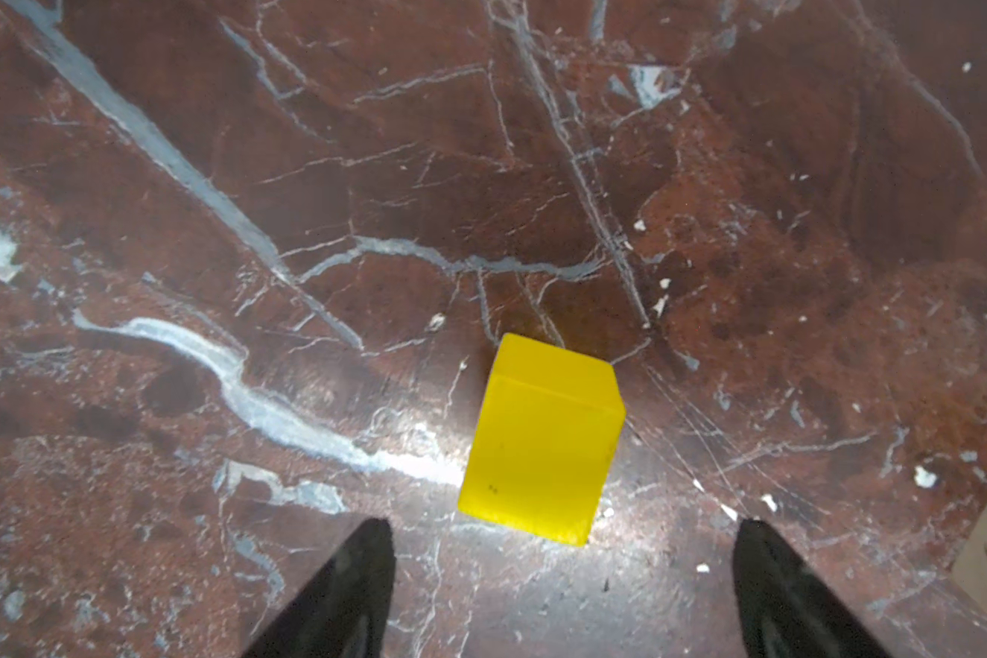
Q: Is the placed yellow cube at x=553, y=411 within a radius of 2 in around the gripper fingertips?
A: yep
